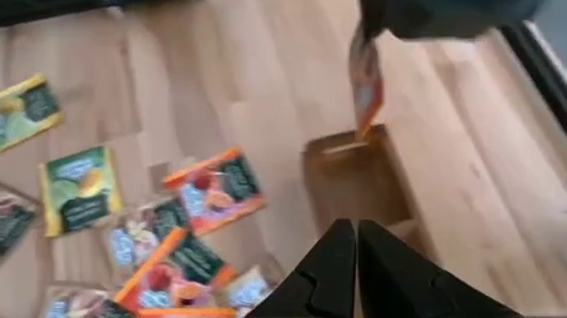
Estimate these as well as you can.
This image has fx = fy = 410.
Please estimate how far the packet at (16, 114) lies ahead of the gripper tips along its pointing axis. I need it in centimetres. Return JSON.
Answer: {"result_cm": 29.2}
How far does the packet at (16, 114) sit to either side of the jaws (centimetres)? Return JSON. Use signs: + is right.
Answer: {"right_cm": -31.4}
